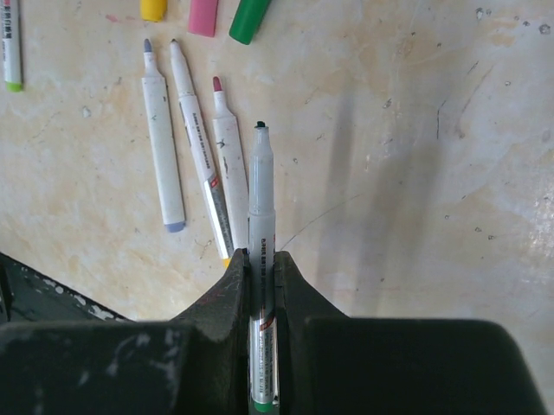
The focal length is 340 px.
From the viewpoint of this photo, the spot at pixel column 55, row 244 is 30.6 cm away.
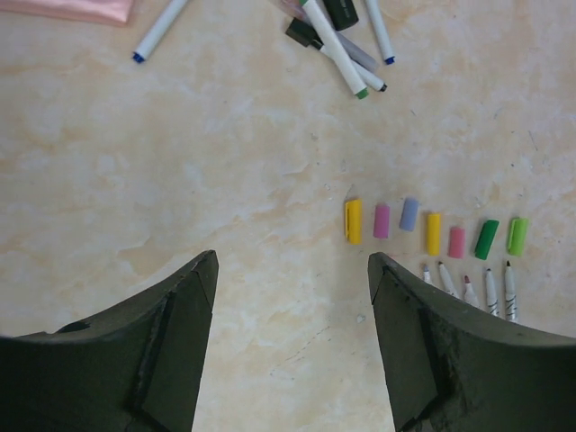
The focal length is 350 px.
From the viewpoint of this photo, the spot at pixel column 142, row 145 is 28.1 cm away.
